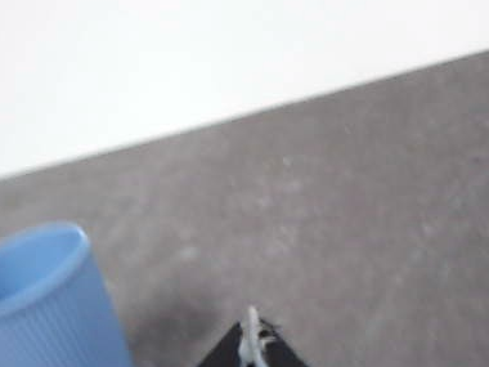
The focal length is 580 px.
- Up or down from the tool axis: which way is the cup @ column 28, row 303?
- In the end effector's frame, the vertical direction toward the cup @ column 28, row 303 is down.
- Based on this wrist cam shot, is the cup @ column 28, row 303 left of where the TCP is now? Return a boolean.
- true
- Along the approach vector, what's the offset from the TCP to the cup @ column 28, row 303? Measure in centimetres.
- Projected onto the approach axis, the distance from the fingertips to the cup @ column 28, row 303 comes to 13.0cm.
